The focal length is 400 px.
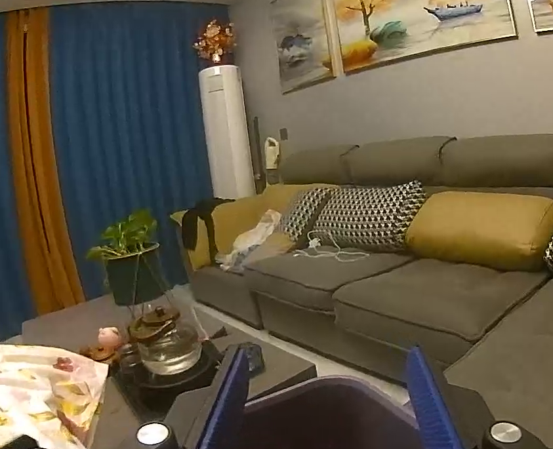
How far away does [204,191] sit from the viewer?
3.350 meters

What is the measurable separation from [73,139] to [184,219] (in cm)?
112.7

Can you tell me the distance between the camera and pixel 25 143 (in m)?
2.525

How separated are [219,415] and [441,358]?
117.8 centimetres

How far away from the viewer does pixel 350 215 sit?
1.990m

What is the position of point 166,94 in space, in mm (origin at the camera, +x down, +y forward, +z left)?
(-1075, 3138, 916)

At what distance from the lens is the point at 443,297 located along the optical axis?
4.008ft

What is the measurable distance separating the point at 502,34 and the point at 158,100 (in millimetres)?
2530

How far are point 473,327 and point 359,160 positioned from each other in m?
1.446

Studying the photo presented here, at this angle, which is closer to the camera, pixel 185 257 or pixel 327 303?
pixel 327 303

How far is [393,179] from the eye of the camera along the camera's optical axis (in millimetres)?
2103

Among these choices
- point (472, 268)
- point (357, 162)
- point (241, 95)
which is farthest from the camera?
point (241, 95)

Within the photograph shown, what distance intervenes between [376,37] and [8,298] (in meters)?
3.063

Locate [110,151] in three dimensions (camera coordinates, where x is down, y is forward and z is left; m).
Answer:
(-0.575, 2.904, 1.283)

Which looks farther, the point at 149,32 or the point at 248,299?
the point at 149,32

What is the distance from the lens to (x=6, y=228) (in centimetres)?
247.3

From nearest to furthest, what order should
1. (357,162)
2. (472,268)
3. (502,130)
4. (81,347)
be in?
(81,347) < (472,268) < (502,130) < (357,162)

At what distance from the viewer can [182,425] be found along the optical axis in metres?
0.080

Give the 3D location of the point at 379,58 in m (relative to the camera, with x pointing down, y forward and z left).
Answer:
(-1.018, 2.257, -0.596)

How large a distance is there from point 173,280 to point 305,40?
209.4cm

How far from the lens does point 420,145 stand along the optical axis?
1.983m

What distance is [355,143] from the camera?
256.2cm

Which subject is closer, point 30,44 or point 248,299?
point 248,299
